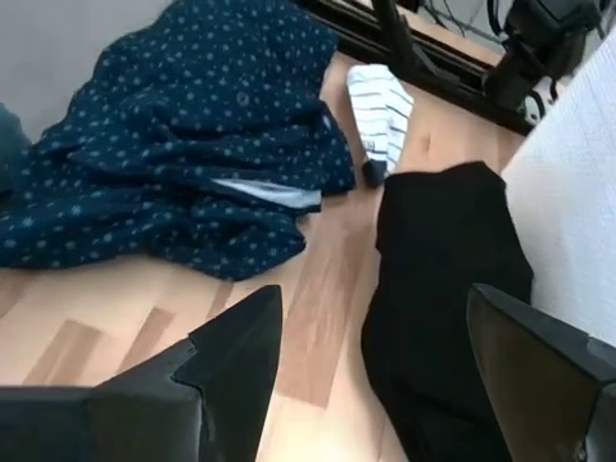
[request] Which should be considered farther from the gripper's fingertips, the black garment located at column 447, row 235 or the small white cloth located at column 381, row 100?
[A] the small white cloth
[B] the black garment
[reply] A
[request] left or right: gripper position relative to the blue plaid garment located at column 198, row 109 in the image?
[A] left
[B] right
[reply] B
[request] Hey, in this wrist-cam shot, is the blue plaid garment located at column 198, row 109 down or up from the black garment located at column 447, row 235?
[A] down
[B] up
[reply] B
